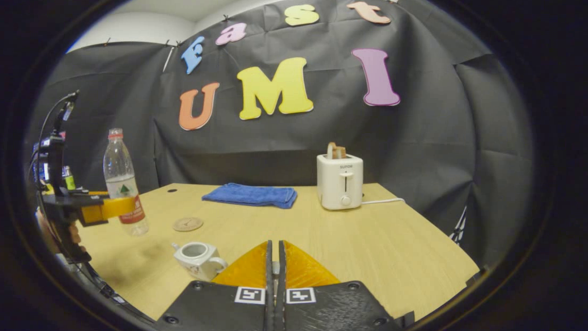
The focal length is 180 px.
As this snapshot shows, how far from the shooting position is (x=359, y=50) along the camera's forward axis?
0.51 metres

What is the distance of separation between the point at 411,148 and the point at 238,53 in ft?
3.37

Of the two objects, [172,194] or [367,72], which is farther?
[172,194]

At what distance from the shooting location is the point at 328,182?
0.47m

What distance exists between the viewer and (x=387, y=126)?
57.1cm

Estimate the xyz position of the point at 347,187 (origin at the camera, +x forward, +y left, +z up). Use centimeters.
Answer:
(45.2, -15.0, -6.7)

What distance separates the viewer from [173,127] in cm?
86.2

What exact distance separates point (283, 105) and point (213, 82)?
0.51 m

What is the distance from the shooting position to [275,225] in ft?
1.33

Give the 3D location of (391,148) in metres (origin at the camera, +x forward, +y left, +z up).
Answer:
(0.593, -0.389, 0.076)

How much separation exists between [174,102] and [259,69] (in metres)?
0.67

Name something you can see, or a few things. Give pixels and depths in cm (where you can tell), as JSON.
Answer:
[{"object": "white toaster", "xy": [339, 181], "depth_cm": 45.3}, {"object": "white teapot", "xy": [198, 258], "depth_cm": 17.6}, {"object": "bottle", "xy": [122, 184]}, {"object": "round coaster", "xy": [188, 224], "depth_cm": 37.6}, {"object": "folded blue cloth", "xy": [251, 195], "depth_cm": 60.7}, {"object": "wooden table", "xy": [388, 248], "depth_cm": 25.8}]

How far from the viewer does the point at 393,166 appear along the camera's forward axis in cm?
60.5

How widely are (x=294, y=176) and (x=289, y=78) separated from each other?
50.1 cm

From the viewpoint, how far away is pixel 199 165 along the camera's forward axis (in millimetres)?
847

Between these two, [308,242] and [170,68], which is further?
[170,68]

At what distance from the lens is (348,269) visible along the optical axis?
222mm
